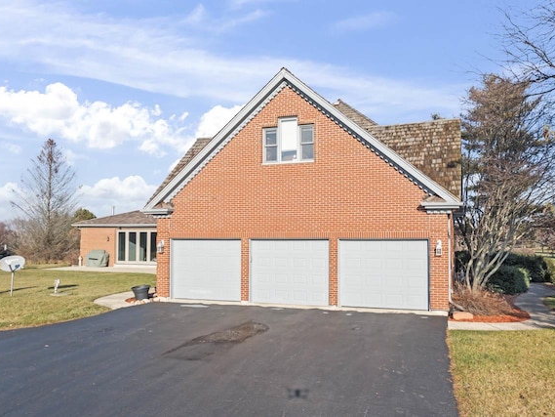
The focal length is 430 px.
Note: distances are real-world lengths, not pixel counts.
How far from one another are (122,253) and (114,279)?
9.41 metres

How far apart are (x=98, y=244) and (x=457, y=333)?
2936 centimetres

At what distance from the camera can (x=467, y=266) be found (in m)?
16.6

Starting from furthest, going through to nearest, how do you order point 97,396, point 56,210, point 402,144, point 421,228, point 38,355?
point 56,210 > point 402,144 > point 421,228 > point 38,355 > point 97,396

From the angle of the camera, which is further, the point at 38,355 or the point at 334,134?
the point at 334,134

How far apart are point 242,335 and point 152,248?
22718 millimetres

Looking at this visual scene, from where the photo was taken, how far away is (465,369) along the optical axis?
7.90 m

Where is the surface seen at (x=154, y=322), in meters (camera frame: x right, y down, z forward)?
(-3.61, 3.36, 12.59)

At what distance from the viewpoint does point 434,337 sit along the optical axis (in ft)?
34.4

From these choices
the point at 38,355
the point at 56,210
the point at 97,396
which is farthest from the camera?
the point at 56,210

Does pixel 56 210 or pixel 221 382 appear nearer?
pixel 221 382

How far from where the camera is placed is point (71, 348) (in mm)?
9845

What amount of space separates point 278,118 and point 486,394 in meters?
11.4

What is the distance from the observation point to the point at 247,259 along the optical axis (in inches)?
614

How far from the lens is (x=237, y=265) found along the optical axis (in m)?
15.8

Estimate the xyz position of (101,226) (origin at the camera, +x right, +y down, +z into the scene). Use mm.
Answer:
(-13530, 1351, 33085)

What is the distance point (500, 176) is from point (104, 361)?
1406 centimetres

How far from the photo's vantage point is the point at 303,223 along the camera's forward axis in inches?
589

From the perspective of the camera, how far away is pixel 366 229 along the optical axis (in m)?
14.2

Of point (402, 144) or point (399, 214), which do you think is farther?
point (402, 144)

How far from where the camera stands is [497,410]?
20.0 ft

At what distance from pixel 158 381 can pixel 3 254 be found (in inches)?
1947

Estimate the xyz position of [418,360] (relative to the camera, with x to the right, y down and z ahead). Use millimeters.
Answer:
(2876, 3092, 8594)
